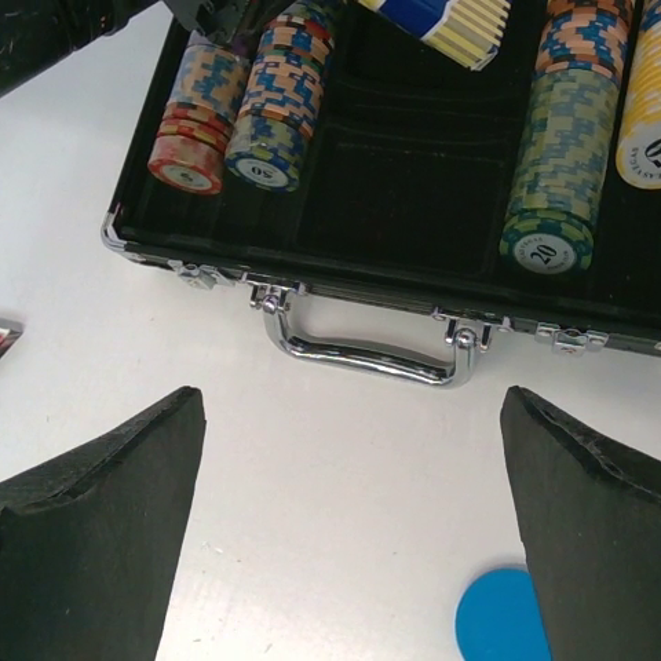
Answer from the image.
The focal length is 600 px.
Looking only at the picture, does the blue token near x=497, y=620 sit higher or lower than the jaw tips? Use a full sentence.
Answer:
In the picture, the blue token near x=497, y=620 appears lower than the jaw tips.
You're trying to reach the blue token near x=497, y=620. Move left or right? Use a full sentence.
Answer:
To reach the blue token near x=497, y=620, the hand has to go right.
